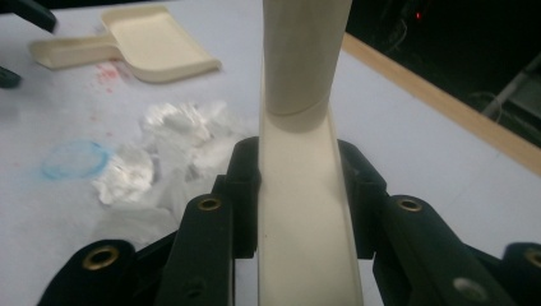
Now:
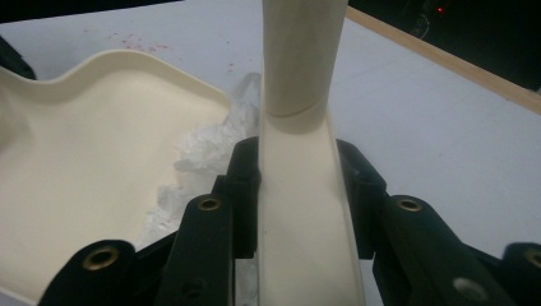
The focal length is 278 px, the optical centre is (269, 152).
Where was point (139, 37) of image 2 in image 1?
[117, 32]
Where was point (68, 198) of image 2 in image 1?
[52, 149]
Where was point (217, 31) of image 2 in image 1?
[184, 30]
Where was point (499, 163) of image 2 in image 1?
[387, 143]
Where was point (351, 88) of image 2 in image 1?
hidden
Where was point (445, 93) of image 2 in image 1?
[365, 89]
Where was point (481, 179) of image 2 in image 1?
[368, 152]
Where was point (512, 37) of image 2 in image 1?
[478, 46]
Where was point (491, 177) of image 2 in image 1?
[376, 152]
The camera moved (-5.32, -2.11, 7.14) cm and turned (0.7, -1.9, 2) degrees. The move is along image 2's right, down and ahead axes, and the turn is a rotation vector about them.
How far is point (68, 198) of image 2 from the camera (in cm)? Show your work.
Match in image 1: (52, 149)
Lens distortion: small
With the camera's turn undone = (52, 149) rotated by (-0.7, 1.9, -2) degrees = (67, 160)
Disparity in y = 160 - 198 = -38 px
Pixels from centre = 160 - 152 = 8 px
Depth = (focal length * move down - pixels from centre * move ahead) / disparity = (278 * (-2.11) - 8 * 7.14) / (-38) = (-586.58 - 57.12) / (-38) = -643.7 / (-38) = 16.9 cm
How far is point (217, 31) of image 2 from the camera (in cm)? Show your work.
Match in image 1: (184, 30)
Lens distortion: small
With the camera's turn undone = (184, 30) rotated by (-0.7, 1.9, -2) degrees = (190, 38)
Disparity in x = 190 - 217 = -27 px
Pixels from centre = 190 - 269 = -79 px
Depth = (focal length * move right - pixels from centre * move ahead) / disparity = (278 * (-5.32) - (-79) * 7.14) / (-27) = (-1478.96 - (-564.06)) / (-27) = -914.9 / (-27) = 33.9 cm
